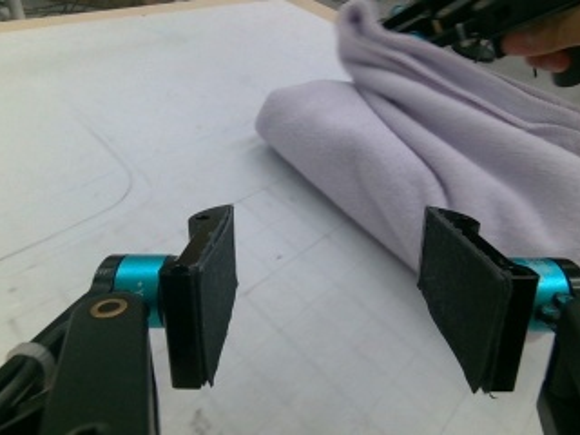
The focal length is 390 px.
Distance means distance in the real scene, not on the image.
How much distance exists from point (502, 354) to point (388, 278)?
0.426ft

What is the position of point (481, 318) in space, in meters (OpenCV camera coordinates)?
(0.037, 0.019, 0.076)

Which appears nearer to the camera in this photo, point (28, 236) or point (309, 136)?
point (28, 236)

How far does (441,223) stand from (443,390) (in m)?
0.102

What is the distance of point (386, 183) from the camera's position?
198 mm

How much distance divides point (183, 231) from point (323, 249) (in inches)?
2.86

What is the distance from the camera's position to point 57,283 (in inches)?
6.58

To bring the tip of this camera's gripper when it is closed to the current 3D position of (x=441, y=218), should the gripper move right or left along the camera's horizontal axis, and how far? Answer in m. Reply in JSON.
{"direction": "right", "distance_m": 0.027}

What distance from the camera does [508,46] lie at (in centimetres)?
24.1

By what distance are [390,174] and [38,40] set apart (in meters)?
0.306

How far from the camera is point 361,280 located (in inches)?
7.77

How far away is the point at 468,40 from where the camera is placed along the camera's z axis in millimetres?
237

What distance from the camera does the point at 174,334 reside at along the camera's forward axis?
0.073 m

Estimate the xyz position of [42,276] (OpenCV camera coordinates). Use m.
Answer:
(-0.106, 0.025, 0.168)

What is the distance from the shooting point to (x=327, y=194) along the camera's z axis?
0.228 meters

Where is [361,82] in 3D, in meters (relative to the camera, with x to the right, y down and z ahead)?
(0.044, -0.083, 0.241)

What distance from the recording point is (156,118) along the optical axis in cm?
26.5

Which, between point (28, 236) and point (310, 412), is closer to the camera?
point (310, 412)

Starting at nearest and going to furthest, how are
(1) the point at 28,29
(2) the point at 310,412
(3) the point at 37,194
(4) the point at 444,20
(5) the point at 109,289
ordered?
(5) the point at 109,289 → (2) the point at 310,412 → (3) the point at 37,194 → (4) the point at 444,20 → (1) the point at 28,29

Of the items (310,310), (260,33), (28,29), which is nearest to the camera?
(310,310)

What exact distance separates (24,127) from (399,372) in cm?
24.9

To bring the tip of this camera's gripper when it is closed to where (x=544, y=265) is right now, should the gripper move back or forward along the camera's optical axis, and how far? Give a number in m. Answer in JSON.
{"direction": "back", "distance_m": 0.035}

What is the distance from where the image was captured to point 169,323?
7.3cm

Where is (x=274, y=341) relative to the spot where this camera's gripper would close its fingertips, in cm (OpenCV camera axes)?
(-1.6, 4.5, 5.2)

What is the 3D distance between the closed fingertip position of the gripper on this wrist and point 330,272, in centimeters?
8.7

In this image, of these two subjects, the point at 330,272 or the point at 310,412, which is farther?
the point at 330,272

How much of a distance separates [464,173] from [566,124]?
0.067m
